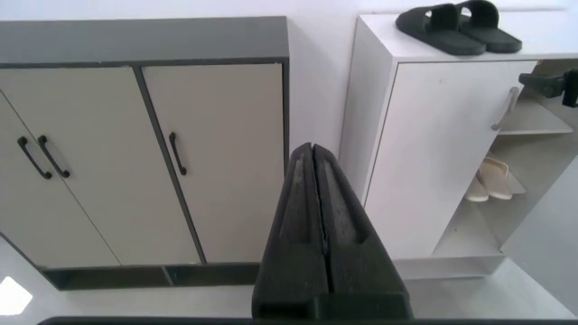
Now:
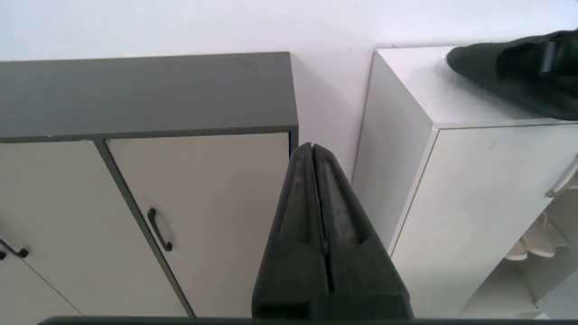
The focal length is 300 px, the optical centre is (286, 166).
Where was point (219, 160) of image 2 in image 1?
[228, 86]
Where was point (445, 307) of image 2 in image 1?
[420, 247]
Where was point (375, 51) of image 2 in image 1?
[358, 16]
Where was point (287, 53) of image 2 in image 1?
[284, 17]
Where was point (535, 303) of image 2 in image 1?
[499, 248]
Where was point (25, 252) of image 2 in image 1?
[67, 173]
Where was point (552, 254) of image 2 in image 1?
[509, 196]
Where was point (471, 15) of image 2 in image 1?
out of view
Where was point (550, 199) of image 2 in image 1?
[495, 132]
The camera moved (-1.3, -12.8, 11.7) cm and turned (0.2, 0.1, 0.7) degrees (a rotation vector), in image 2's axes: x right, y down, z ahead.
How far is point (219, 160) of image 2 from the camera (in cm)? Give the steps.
Match in image 1: (228, 86)
Lens distortion: small
Corrected for the turn = (228, 86) rotated by (-0.2, -0.1, -0.7) degrees = (227, 88)
Shift in y = 88 - 160 = -72 px
Pixels from centre = 88 - 166 = -78 px
Depth = (focal length * move down - pixels from centre * move ahead) / shift = (300 * (-12.8) - (-78) * 11.7) / (-72) = (-3840 - (-912.6)) / (-72) = -2927.4 / (-72) = 40.7 cm
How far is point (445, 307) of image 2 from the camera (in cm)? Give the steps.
Match in image 1: (420, 247)
Lens distortion: small
Corrected for the turn = (420, 247) rotated by (-0.2, -0.1, -0.7) degrees = (420, 246)
Shift in y = 246 - 307 = -61 px
Pixels from centre = 246 - 166 = 80 px
Depth = (focal length * move down - pixels from centre * move ahead) / shift = (300 * (-12.8) - 80 * 11.7) / (-61) = (-3840 - 936) / (-61) = -4776 / (-61) = 78.3 cm
